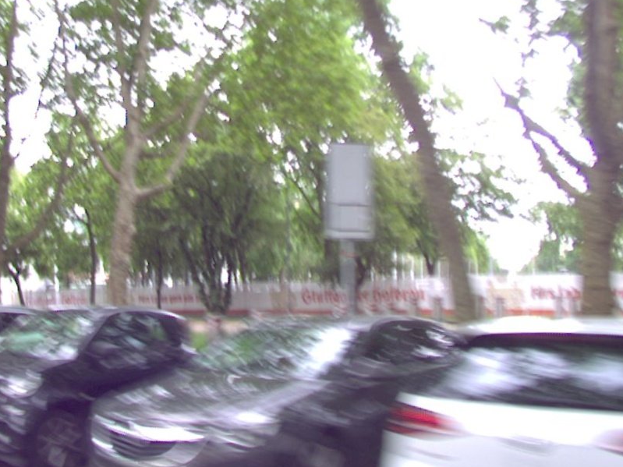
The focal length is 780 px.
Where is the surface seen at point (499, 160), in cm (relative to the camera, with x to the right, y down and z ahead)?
(1188, -444, 5358)

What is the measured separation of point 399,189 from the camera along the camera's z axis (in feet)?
137

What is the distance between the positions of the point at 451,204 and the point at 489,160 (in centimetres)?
3724

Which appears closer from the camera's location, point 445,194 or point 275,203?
point 445,194

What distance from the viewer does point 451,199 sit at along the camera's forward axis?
1020 centimetres

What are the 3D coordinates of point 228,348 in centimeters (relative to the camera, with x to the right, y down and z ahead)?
(-66, 88, 609)

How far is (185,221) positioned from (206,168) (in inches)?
146

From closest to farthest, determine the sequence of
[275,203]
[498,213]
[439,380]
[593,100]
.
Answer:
1. [439,380]
2. [593,100]
3. [498,213]
4. [275,203]

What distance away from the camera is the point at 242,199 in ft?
158

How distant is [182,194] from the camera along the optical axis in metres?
47.8

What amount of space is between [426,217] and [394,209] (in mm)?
10258

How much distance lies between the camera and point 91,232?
54.2 metres

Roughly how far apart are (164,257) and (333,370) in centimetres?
4706

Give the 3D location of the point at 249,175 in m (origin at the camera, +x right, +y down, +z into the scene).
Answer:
(-3.41, -3.06, 42.27)

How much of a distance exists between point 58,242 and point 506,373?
5319cm

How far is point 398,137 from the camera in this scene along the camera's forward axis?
4666 centimetres

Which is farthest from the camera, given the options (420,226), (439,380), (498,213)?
(498,213)

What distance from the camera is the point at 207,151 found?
43302mm

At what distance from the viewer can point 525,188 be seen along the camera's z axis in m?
50.3

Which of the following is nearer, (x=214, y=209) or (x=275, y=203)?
(x=214, y=209)

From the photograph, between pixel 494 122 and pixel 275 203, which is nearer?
pixel 494 122

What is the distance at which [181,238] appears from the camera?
48.0m

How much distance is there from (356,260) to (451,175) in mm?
34305
